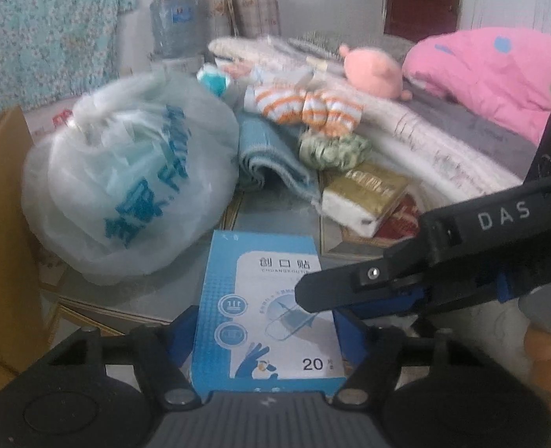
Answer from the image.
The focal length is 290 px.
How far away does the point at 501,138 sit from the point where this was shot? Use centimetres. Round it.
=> 39 centimetres
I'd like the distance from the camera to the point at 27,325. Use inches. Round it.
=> 6 inches
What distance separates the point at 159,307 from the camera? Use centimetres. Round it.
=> 19 centimetres
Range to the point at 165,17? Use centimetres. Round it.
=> 123 centimetres
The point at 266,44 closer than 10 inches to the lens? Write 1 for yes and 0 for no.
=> 0
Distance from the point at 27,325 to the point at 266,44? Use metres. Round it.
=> 0.67 metres
